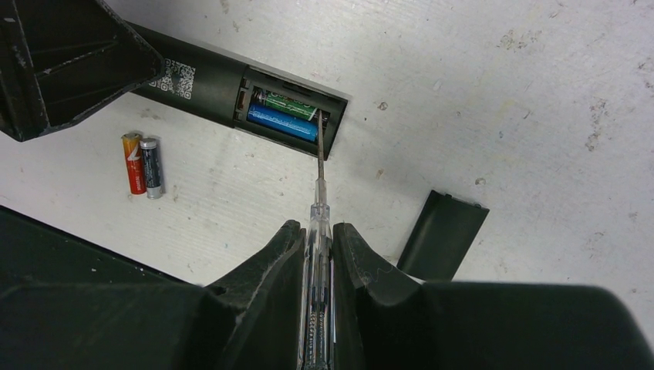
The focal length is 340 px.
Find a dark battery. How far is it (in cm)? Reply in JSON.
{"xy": [148, 142], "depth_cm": 22.2}
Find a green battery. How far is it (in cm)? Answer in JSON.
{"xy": [273, 100], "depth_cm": 19.3}
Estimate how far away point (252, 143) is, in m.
0.219
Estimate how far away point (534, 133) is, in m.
0.194
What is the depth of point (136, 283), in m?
0.283
